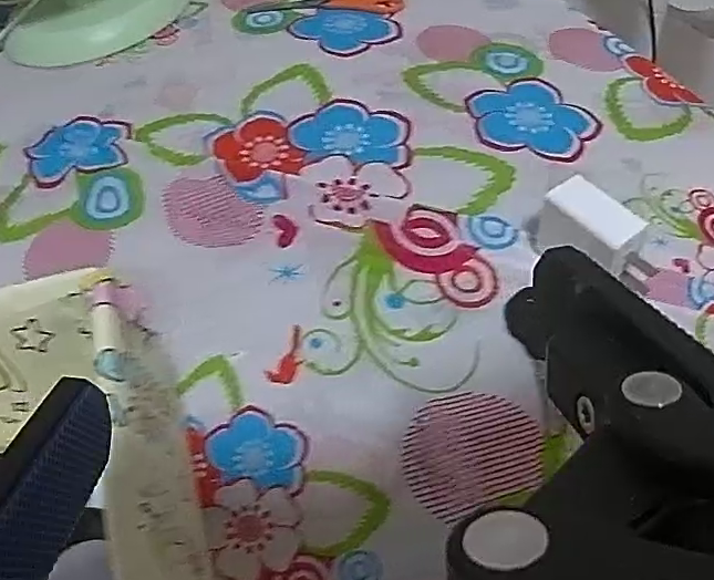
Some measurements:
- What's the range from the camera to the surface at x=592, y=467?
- about 6.8 centimetres
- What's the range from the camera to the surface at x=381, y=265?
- about 32.9 centimetres
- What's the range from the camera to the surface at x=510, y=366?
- about 28.8 centimetres
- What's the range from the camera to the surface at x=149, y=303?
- about 32.0 centimetres
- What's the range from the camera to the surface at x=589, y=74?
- about 42.5 centimetres
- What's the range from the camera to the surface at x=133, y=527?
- about 15.4 centimetres
